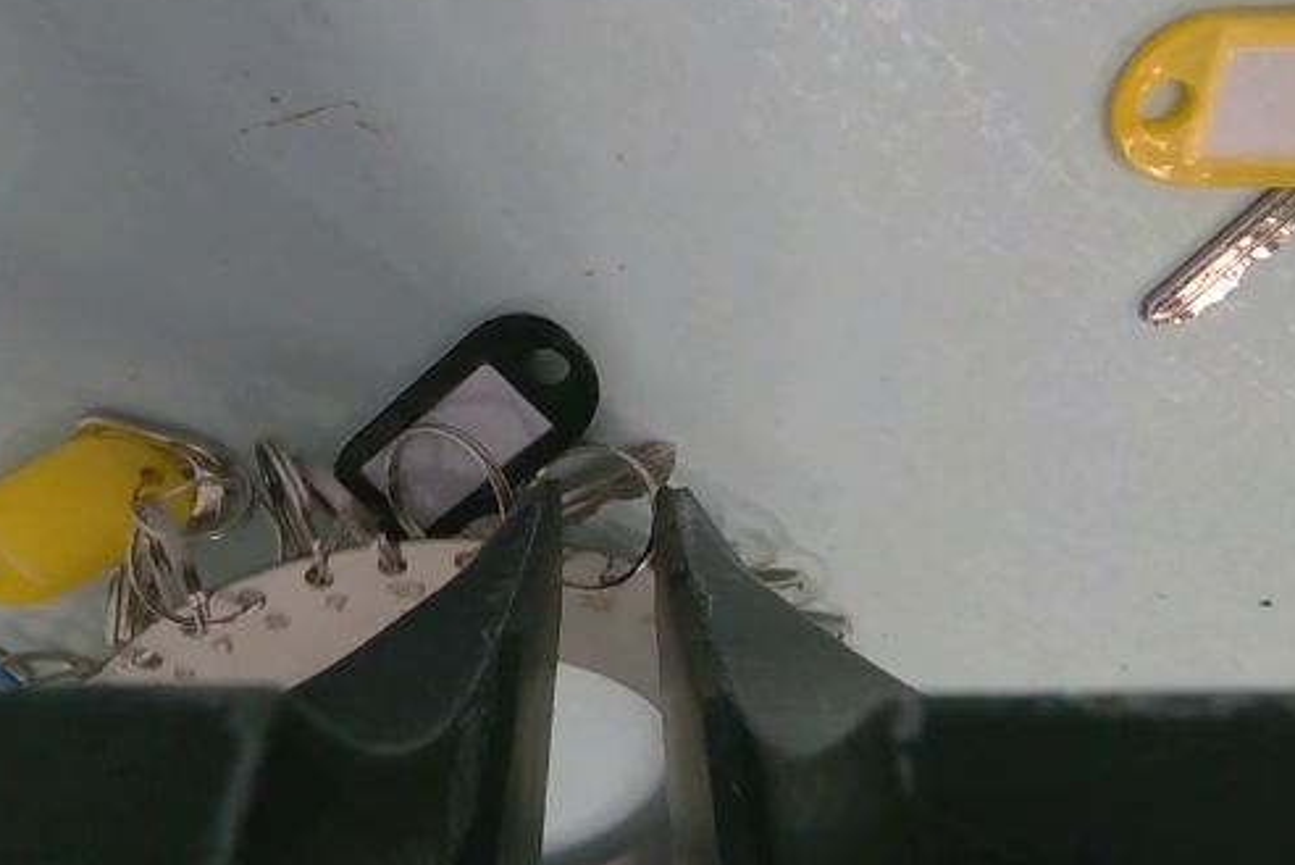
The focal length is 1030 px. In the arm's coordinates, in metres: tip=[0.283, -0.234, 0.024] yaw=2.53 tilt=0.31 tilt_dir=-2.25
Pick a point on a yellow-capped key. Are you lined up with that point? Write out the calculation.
Yellow-capped key: pixel (1233, 98)
Spot straight below the gripper: (602, 461)
Offset right in the image ≈ 0.082 m
Offset up in the image ≈ 0.056 m
Image right, in the arm's axes = (cos(yaw), sin(yaw)) = (cos(2.53), sin(2.53)) = (-0.819, 0.574)
Image up, in the arm's axes = (-sin(yaw), cos(yaw)) = (-0.574, -0.819)
Move = offset right × image right + offset up × image up = 0.082 × (-0.819, 0.574) + 0.056 × (-0.574, -0.819) = (-0.099, 0.001) m
Target = tip + move = (0.283, -0.234) + (-0.099, 0.001) = (0.184, -0.233) m
Distance to move = √((-0.099)² + 0.001²) = 0.099 m
Lined up (within 0.02 m)? 0.099 ≥ 0.02, so no
